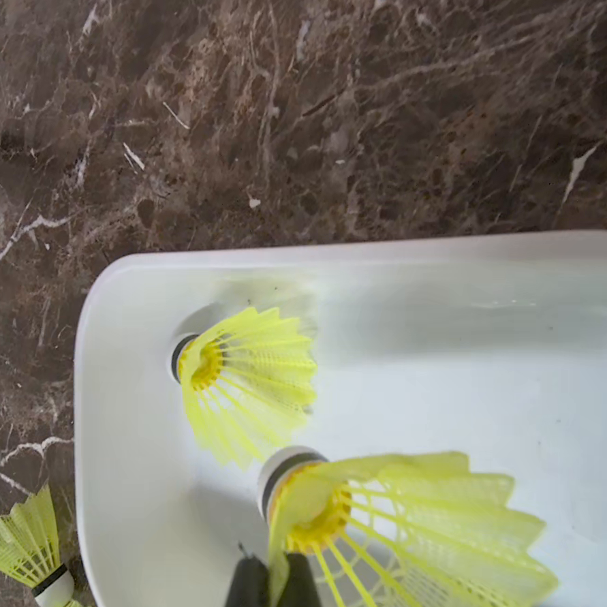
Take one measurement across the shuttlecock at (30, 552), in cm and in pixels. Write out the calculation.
Actual size ≈ 7.7 cm
Edge pixels: (4, 515), (65, 602)
Size in the image = √((65 − 4)² + (602 − 515)²) = 106 px
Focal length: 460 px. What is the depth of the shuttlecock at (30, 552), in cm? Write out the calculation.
Distance from the camera = focal length × actual size ÷ size in the image = 460 × 7.7 ÷ 106 = 33.4 cm
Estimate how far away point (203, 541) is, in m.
0.250
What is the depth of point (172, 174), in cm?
26.7
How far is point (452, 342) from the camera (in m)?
0.172
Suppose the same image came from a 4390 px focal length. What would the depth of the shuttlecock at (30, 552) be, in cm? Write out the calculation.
Distance from the camera = focal length × actual size ÷ size in the image = 4390 × 7.7 ÷ 106 = 318.9 cm
